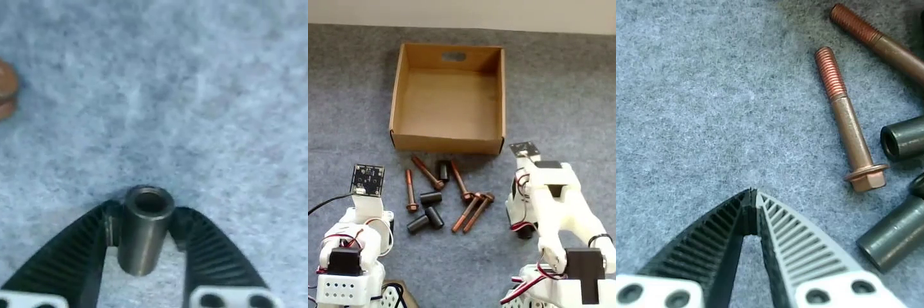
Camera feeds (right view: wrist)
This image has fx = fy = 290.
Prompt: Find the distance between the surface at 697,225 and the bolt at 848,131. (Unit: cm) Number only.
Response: 7.4

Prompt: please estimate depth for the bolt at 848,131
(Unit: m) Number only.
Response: 0.129

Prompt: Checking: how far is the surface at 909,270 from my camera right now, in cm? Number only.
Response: 12.9

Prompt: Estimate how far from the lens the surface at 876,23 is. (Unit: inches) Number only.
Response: 5.6

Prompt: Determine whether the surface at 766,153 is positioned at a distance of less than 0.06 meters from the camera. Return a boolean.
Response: false

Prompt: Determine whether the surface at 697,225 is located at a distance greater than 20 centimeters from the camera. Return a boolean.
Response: false

